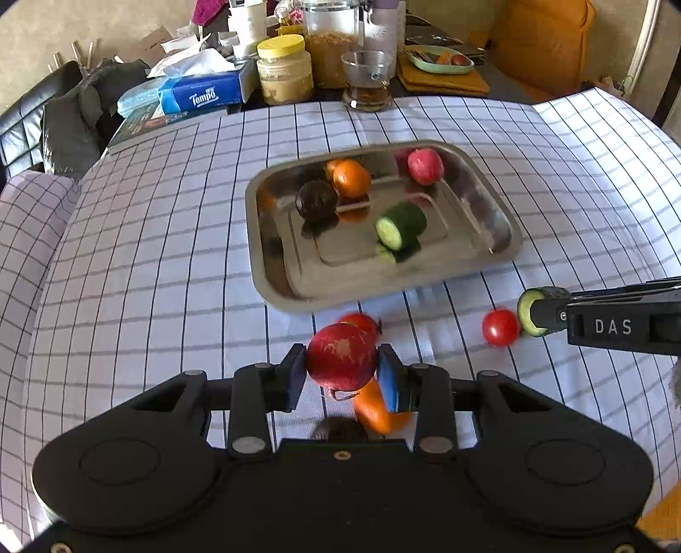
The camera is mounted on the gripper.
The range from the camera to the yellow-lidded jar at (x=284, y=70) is 40.8 cm.
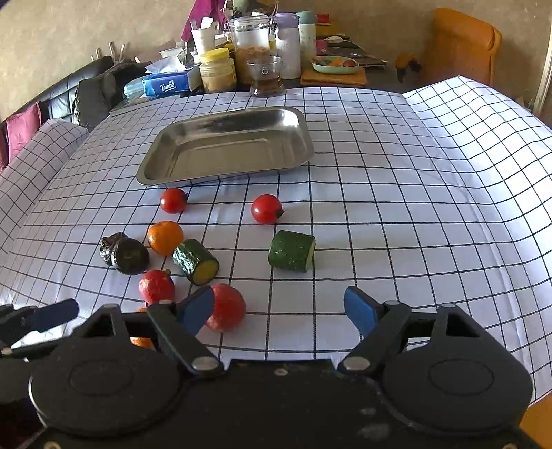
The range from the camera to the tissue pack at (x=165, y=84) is 56.8 cm.
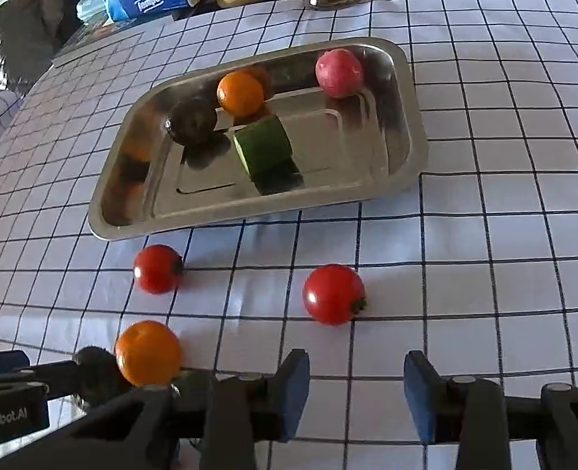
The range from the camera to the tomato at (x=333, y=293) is 22.9 cm.
